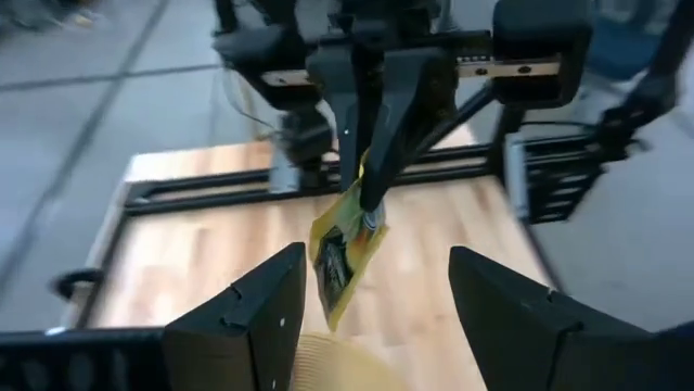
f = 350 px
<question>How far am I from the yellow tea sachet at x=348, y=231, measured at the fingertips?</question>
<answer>My estimate: 0.058m.</answer>
